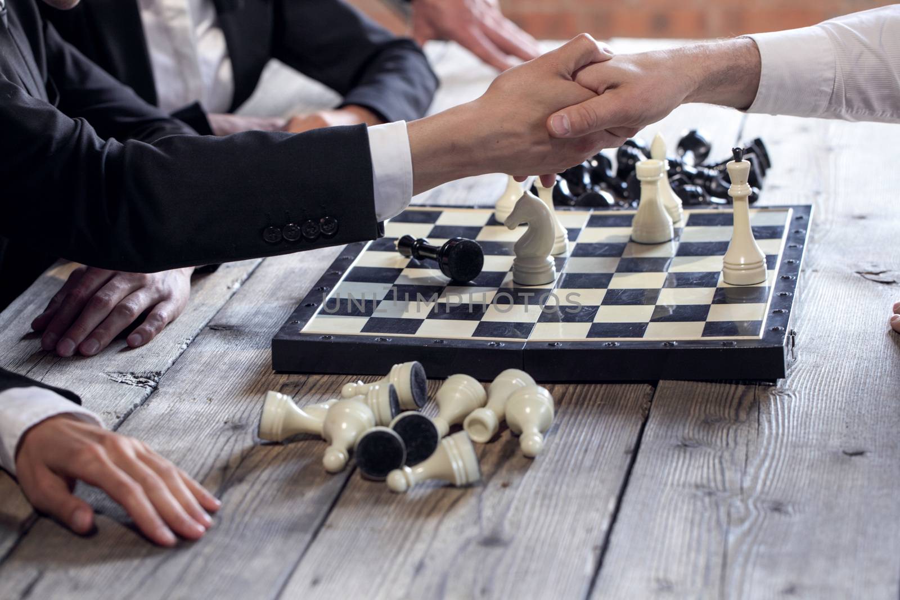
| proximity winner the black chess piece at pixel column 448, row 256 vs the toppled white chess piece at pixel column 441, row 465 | toppled white chess piece |
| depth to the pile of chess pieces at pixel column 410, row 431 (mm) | 973 |
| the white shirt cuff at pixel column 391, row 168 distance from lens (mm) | 1103 |
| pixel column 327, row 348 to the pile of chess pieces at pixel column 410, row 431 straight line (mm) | 147 |
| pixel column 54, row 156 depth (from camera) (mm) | 1089 |
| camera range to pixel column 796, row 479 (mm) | 940 |
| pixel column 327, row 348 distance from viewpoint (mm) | 1094 |
